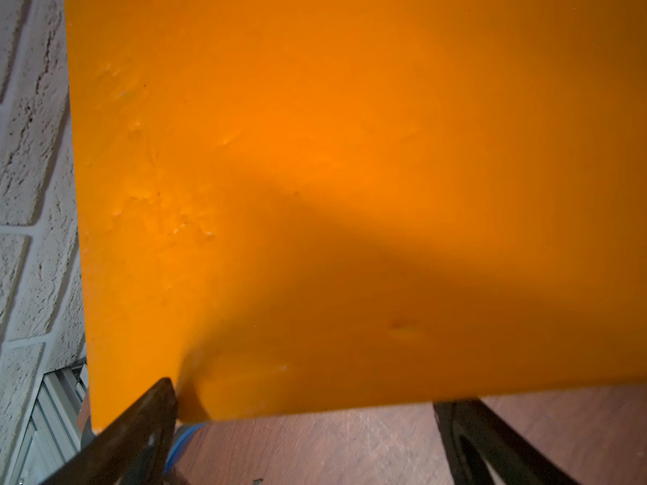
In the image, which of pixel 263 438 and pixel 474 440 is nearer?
pixel 474 440

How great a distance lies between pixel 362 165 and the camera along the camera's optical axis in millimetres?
71

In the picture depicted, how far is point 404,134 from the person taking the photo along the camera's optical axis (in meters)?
0.068

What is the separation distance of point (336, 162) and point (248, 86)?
0.130 ft

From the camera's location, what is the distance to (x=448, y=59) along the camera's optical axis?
0.213ft

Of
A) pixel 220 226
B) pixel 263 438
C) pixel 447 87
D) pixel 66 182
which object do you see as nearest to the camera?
pixel 447 87

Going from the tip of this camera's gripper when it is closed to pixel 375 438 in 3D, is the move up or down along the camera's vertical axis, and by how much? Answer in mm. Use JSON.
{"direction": "down", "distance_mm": 67}

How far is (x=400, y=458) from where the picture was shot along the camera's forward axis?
0.170m

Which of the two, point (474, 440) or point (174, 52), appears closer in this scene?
point (474, 440)

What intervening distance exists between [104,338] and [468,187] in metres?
0.134

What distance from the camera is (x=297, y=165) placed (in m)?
0.078

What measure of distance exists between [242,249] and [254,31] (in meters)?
0.065

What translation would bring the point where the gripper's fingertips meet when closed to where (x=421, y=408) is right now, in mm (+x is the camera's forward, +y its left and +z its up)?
(71, -62, -43)

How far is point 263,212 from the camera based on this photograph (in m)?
0.082

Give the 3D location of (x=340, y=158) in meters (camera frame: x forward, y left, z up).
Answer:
(0.073, -0.004, 0.021)

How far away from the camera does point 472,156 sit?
2.50 inches

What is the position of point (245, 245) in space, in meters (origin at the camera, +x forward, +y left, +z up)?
(0.084, 0.025, -0.001)

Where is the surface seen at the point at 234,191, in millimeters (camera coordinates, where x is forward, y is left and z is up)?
(86, 29, 15)

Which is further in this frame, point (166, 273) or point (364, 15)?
point (166, 273)

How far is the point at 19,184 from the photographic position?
26.6cm

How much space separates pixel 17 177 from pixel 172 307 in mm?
324

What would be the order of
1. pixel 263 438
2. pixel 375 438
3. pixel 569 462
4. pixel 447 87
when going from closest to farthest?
1. pixel 447 87
2. pixel 569 462
3. pixel 375 438
4. pixel 263 438

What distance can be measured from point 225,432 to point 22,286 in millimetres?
300

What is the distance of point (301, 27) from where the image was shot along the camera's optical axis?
0.078 meters

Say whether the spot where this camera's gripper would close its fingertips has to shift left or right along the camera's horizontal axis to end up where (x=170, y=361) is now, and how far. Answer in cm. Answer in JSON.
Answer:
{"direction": "left", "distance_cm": 4.8}

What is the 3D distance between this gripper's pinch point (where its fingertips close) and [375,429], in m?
0.108
